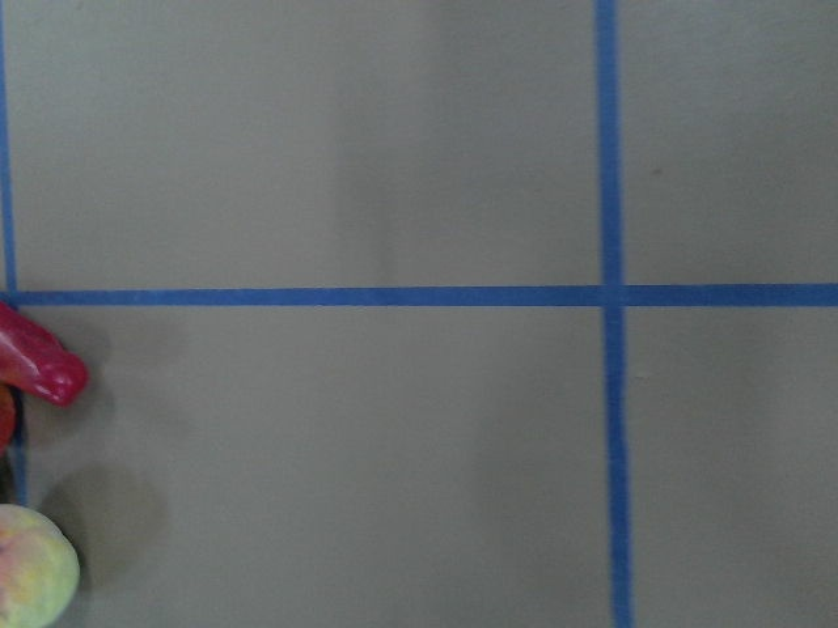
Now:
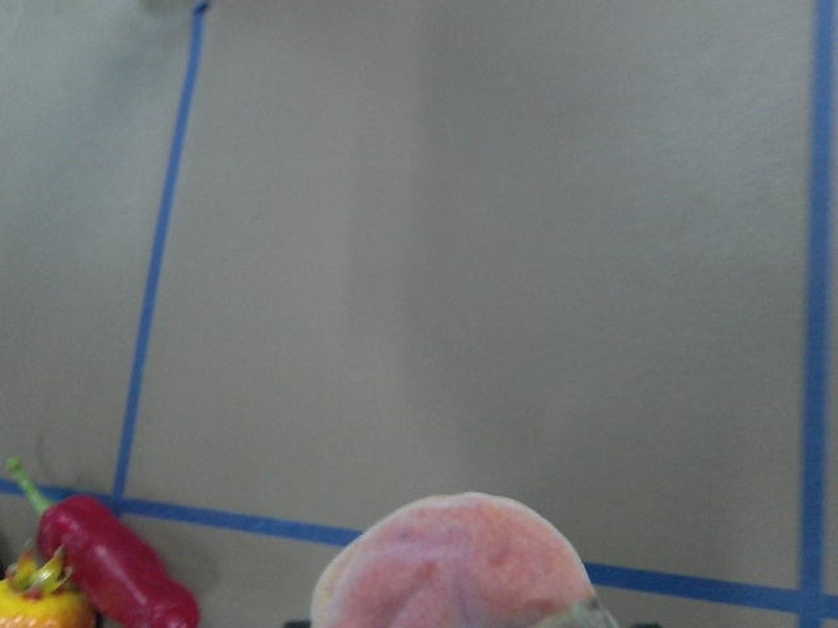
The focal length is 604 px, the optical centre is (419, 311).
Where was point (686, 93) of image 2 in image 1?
out of view
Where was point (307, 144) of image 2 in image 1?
out of view
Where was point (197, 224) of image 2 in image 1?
[62, 62]
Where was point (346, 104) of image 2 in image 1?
out of view
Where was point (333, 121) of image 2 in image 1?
out of view
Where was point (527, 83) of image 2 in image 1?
out of view
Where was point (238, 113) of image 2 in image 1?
out of view
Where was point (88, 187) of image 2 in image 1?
out of view
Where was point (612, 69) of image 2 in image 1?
out of view
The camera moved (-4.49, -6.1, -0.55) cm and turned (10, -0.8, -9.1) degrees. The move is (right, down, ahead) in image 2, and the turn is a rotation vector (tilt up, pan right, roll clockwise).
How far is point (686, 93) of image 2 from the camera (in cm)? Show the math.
Match in image 1: out of view, so can't triangulate
Depth by eye ≈ 30.7 cm
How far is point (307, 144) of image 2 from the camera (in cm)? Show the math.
Match in image 1: out of view, so can't triangulate
Depth by eye ≈ 38.1 cm
